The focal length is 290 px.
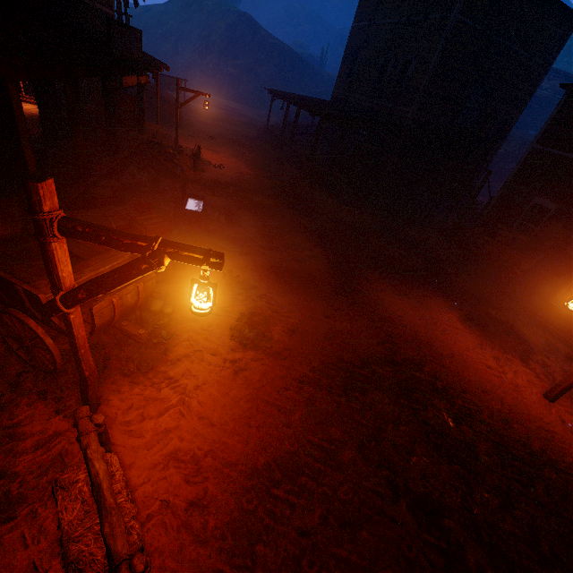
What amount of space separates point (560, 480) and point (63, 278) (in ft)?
27.7

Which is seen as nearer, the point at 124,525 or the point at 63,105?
the point at 124,525

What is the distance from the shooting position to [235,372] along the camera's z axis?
17.6 feet

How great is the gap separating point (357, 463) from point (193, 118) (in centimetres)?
2869

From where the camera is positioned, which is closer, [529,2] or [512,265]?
[512,265]

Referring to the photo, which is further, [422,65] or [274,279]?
[422,65]

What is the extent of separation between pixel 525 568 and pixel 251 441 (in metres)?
4.20

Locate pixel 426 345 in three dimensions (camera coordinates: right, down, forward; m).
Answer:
(3.68, 1.54, 7.52)

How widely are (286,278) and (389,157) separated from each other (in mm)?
13129

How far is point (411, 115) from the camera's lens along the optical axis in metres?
15.7

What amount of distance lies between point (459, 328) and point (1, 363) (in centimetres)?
1047

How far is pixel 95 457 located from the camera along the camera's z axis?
301 cm

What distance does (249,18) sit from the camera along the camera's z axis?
5316cm

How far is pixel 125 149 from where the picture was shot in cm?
1083

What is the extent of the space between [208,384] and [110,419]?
1.47 m

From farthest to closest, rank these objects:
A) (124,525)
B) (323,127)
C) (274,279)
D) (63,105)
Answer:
(323,127) > (63,105) > (274,279) > (124,525)

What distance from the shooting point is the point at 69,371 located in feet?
14.7

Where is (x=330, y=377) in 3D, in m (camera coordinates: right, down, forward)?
(0.90, 1.85, 5.85)

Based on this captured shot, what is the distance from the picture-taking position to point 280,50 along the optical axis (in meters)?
50.7

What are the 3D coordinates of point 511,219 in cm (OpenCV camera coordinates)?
(1016, -301, 1293)

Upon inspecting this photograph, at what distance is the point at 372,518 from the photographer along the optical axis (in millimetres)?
4008

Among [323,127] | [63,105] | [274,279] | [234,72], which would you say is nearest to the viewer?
[274,279]

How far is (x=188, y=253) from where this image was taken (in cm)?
262
